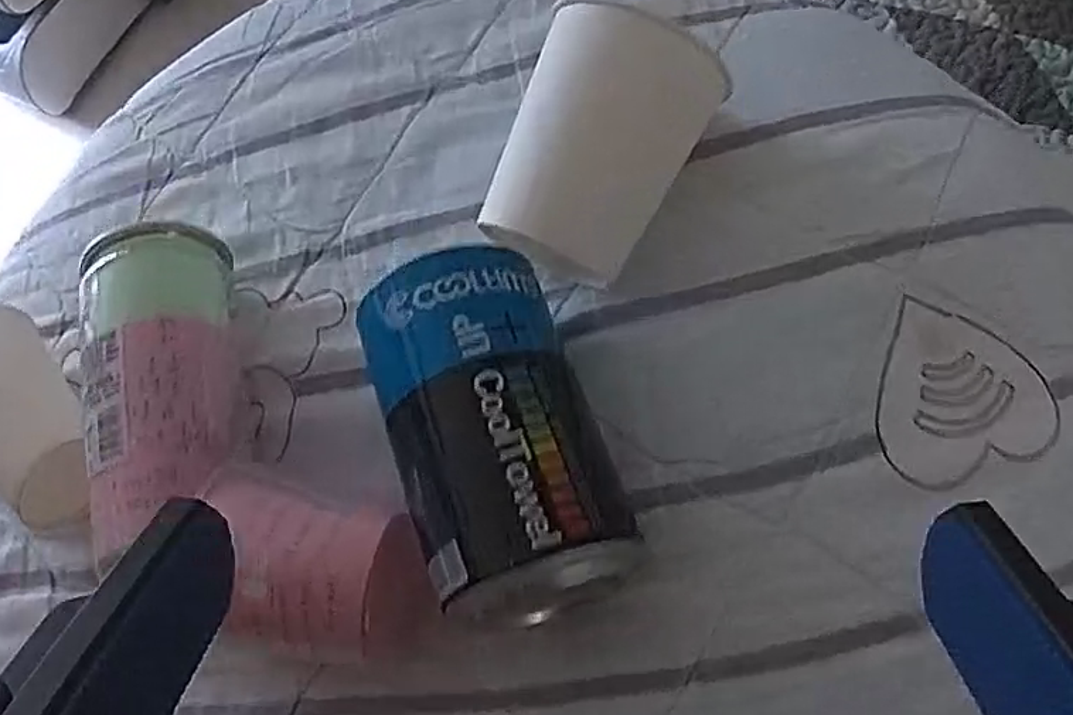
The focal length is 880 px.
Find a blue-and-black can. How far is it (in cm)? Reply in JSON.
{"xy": [511, 477], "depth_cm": 23.4}
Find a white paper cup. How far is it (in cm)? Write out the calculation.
Pixel: (622, 94)
Edges: (538, 259), (659, 17)
Span in the image = sqrt((659 - 538)**2 + (259 - 17)**2) = 271 px
Actual span ~ 9.2 cm
Depth = focal length * actual span / span in the image = 880 * 9.2 / 271 = 29.9 cm
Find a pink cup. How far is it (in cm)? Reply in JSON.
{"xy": [330, 581], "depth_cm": 24.1}
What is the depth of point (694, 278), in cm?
30.9
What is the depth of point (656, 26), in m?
0.289
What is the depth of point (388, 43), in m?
0.396
